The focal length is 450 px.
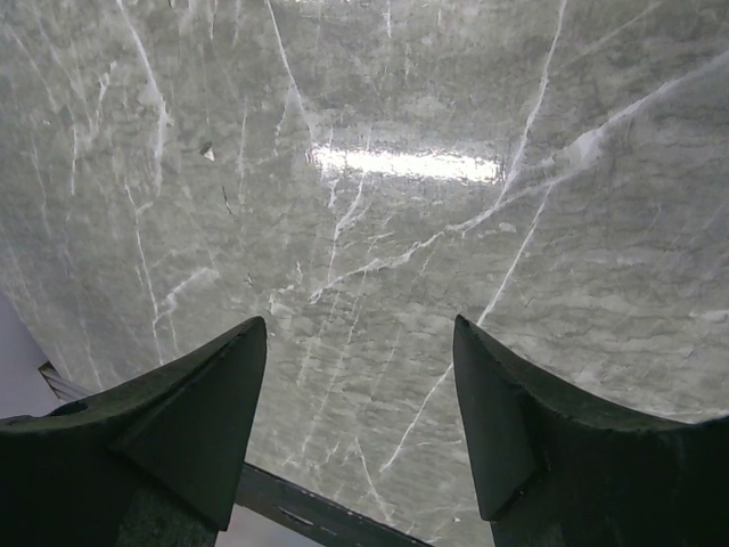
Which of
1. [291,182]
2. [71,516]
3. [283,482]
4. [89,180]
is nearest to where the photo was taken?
[71,516]

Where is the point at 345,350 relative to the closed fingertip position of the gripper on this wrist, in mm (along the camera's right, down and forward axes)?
(-17, 44, 205)

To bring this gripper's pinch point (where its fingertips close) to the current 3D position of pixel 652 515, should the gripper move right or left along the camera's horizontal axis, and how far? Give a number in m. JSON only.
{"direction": "right", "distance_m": 0.035}

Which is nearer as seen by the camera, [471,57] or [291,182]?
[471,57]

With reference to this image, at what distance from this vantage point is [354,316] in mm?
328

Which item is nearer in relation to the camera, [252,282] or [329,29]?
[329,29]

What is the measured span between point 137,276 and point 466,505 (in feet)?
1.242

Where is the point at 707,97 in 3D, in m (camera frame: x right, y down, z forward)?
(0.128, -0.067, 0.170)

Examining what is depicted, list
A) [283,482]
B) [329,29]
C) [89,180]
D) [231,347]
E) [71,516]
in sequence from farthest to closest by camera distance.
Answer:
[283,482]
[89,180]
[329,29]
[231,347]
[71,516]

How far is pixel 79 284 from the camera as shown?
510mm

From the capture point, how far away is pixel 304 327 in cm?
36.1

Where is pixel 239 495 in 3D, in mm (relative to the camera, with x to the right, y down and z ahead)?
(-191, 320, 637)

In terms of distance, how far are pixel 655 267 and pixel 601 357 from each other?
6.5 cm

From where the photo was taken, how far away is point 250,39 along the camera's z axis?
243mm

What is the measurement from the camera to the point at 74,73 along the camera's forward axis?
32.0 cm

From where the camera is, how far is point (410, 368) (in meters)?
0.331

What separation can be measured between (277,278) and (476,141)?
189 mm

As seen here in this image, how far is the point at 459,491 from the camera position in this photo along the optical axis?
0.392 meters

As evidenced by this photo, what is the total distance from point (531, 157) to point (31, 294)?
0.663m

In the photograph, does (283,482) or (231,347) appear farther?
(283,482)

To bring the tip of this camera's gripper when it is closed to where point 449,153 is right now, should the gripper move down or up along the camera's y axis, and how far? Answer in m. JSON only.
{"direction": "up", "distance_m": 0.079}

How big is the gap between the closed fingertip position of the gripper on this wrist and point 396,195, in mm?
124

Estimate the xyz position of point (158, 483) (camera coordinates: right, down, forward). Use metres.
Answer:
(-0.037, 0.036, 0.076)

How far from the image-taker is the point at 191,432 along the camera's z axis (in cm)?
8.9

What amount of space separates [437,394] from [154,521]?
277 millimetres

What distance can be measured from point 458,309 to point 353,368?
0.119 meters

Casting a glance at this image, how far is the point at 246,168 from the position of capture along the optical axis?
0.972 feet
